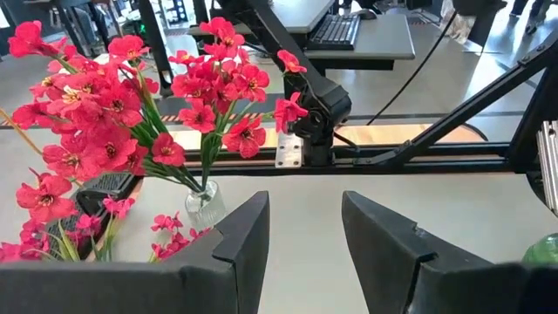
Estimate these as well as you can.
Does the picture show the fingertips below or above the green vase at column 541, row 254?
above
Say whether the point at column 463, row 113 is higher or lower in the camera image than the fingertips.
higher
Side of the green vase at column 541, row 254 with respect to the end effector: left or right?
right
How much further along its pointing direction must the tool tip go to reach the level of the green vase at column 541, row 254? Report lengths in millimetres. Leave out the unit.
165
